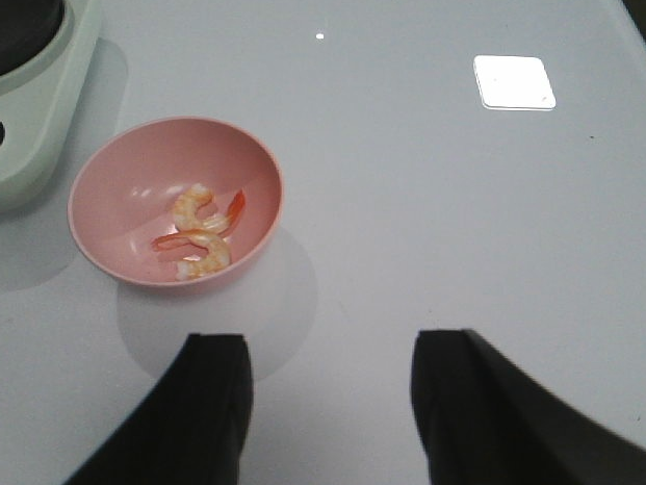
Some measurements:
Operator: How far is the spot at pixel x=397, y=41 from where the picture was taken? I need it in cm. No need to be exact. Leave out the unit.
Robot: 51
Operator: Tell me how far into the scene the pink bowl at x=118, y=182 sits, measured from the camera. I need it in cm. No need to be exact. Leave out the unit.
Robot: 35
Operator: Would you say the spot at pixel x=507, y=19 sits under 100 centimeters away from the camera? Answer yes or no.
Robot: Yes
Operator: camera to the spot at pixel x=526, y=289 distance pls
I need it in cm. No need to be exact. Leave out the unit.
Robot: 37
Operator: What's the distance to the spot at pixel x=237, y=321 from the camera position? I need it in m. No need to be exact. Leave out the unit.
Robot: 0.35
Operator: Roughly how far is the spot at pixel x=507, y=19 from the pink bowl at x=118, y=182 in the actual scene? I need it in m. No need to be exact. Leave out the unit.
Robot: 0.43
